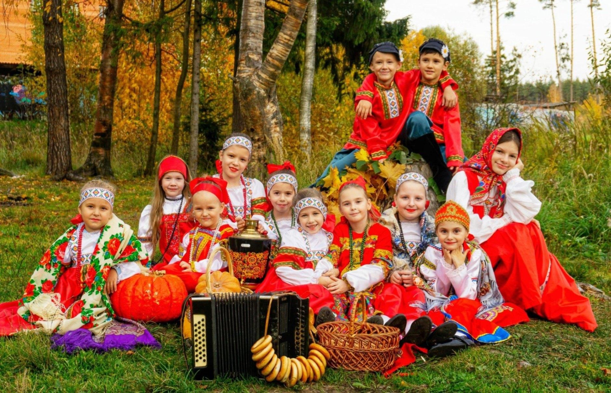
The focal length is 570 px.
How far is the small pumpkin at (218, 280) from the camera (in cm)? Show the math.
Opposite edges: (195, 287), (240, 286)
Actual size ≈ 37.0 cm
Size in pixels = √((240 − 195)² + (287 − 286)²) = 45 px
Distance from the camera = focal length × actual size / size in pixels = 570 × 37.0 / 45 = 468.7 cm
